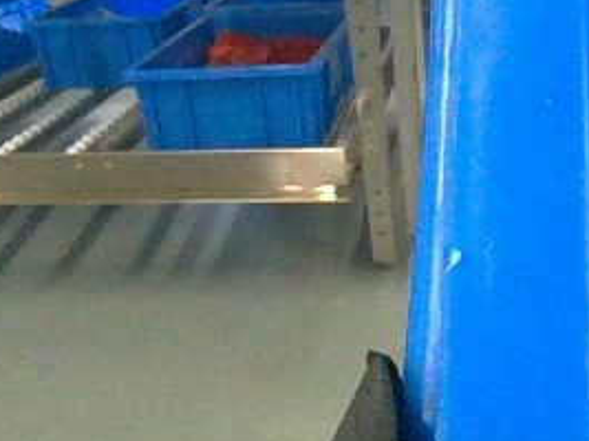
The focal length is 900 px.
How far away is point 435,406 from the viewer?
8.4 centimetres

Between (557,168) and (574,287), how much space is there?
13 millimetres

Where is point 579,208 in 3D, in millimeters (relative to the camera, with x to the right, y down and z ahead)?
(27, -1, 82)

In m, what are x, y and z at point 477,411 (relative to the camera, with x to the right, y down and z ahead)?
(0.016, 0.017, 0.076)

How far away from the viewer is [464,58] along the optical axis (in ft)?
0.309

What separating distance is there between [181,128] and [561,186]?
1.624m

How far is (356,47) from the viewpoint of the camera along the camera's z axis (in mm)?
1618

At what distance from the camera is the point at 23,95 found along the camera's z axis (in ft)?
7.328

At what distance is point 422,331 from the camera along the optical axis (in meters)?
0.086

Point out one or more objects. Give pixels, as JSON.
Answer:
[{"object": "grey metal roller rack", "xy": [36, 170]}]

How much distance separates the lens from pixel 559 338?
78 millimetres

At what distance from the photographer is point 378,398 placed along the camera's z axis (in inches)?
3.42

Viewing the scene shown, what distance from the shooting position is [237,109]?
5.377 feet
